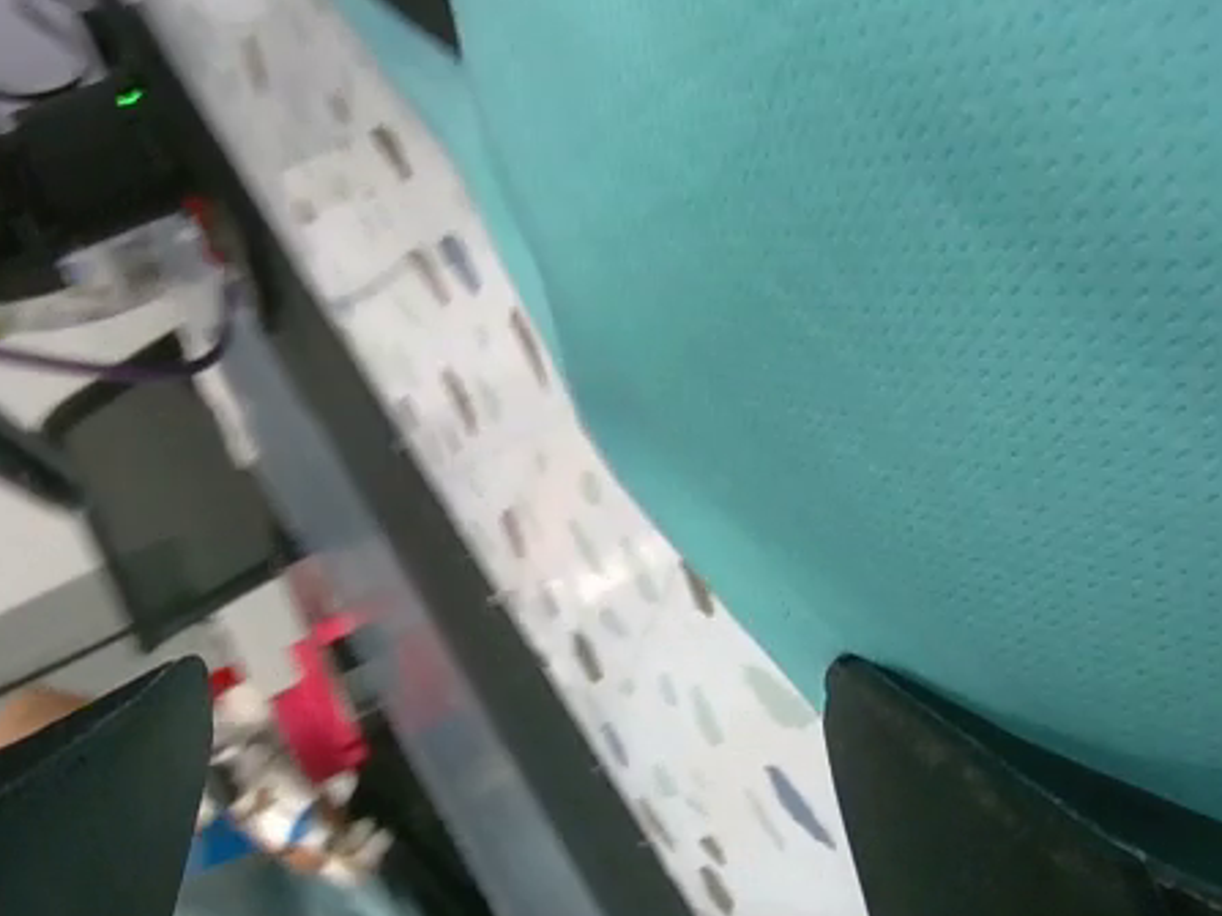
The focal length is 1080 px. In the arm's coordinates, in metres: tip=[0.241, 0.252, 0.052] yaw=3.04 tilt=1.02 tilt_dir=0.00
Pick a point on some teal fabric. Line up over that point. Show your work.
Teal fabric: pixel (941, 206)
Spot straight below the gripper: (720, 572)
Error right in the picture ≈ 0.014 m
Error up in the picture ≈ 0.075 m
Picture right, in the arm's axes = (cos(yaw), sin(yaw)) = (cos(3.04), sin(3.04)) = (-0.995, 0.101)
Picture up, in the arm's axes = (-sin(yaw), cos(yaw)) = (-0.101, -0.995)
Move = error right × picture right + error up × picture up = 0.014 × (-0.995, 0.101) + 0.075 × (-0.101, -0.995) = (-0.022, -0.073) m
New position = tip + move = (0.241, 0.252) + (-0.022, -0.073) = (0.219, 0.179) m
Length of the move = √((-0.022)² + (-0.073)²) = 0.076 m
Lined up already (within 0.02 m)? 0.076 ≥ 0.02, so no
